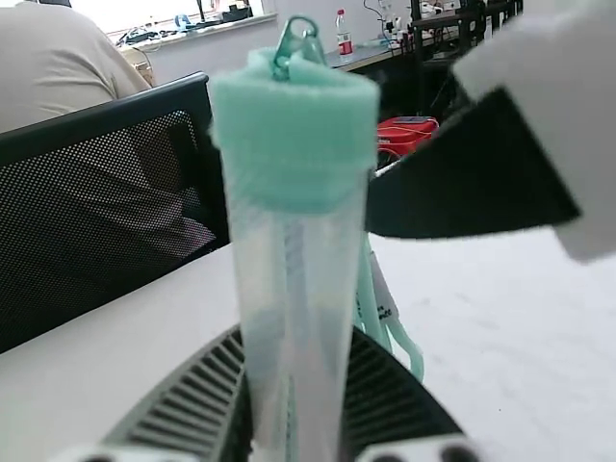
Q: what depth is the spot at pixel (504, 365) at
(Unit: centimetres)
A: 23.5 cm
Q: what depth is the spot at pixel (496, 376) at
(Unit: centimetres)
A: 23.0 cm
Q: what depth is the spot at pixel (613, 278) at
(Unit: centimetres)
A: 27.1 cm
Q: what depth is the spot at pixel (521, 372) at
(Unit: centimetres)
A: 23.0 cm
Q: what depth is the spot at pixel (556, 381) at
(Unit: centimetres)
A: 22.2 cm
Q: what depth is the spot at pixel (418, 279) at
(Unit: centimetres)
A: 30.1 cm
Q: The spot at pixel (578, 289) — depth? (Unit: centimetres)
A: 26.8 cm
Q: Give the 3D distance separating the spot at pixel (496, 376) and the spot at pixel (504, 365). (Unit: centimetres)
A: 1.0 cm
